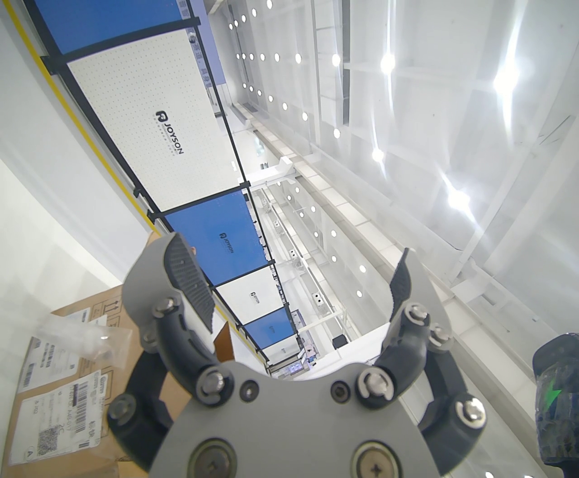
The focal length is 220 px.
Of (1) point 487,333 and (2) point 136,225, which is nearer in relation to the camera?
(2) point 136,225

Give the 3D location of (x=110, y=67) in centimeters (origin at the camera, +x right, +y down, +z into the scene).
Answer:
(-148.8, -138.3, 159.2)

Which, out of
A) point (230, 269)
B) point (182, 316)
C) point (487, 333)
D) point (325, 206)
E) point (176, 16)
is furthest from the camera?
point (325, 206)

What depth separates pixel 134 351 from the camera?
0.27 m

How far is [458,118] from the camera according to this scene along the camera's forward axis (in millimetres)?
3705

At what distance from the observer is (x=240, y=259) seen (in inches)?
133.58

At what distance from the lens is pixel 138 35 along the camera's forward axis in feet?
5.08

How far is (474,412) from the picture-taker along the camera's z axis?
5.8 centimetres

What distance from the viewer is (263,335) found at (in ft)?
15.42

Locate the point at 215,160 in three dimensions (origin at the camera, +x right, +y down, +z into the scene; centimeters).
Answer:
(-86.9, -86.8, 236.5)

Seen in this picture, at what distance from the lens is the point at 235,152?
7.924 ft

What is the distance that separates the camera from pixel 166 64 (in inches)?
67.95

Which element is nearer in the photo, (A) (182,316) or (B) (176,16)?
(A) (182,316)

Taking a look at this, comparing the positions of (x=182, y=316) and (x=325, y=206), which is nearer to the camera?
(x=182, y=316)

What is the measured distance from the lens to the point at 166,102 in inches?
74.29

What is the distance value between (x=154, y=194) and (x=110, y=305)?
8.073 ft

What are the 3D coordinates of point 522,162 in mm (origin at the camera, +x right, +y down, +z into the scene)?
(3558, -1206, 3094)

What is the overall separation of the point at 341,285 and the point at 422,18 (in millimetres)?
6725

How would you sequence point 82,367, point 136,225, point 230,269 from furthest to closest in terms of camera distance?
point 230,269
point 136,225
point 82,367

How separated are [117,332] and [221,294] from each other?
367.9 cm

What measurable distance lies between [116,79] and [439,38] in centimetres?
478.7

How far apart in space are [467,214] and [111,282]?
5.48m

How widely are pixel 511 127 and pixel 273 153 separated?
6990 mm
